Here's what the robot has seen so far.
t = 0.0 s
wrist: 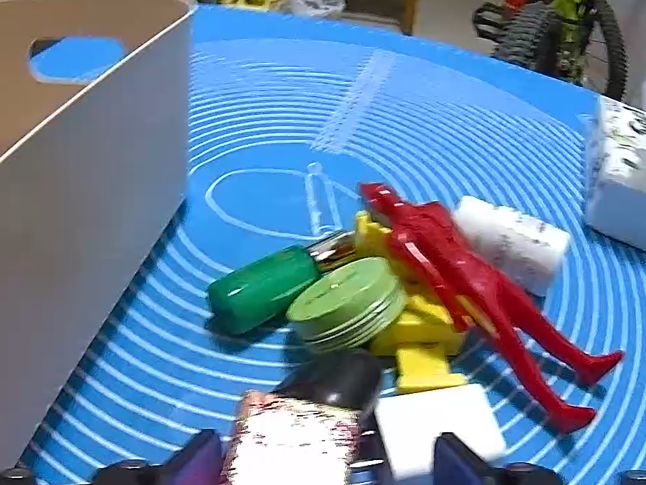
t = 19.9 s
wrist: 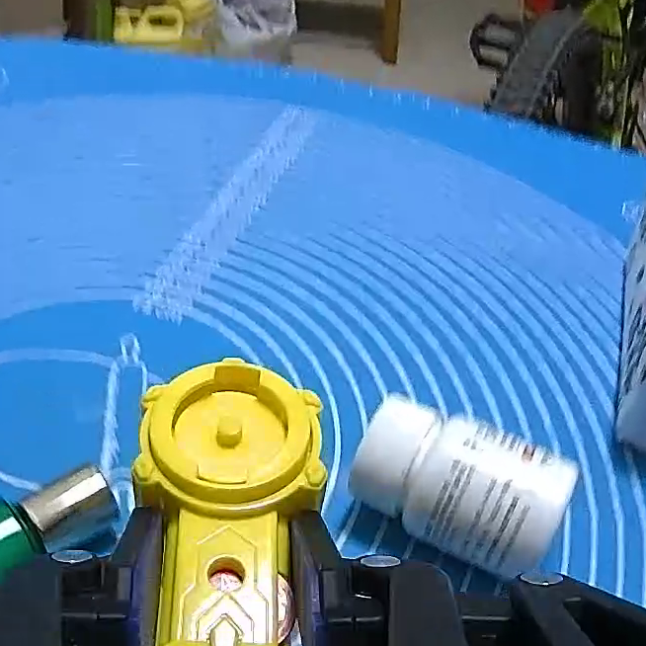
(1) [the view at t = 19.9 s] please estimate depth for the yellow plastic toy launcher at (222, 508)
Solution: 122 millimetres
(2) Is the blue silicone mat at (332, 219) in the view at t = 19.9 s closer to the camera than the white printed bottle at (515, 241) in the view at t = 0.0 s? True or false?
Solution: false
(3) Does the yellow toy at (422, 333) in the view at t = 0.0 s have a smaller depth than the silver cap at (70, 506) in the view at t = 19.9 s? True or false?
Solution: false
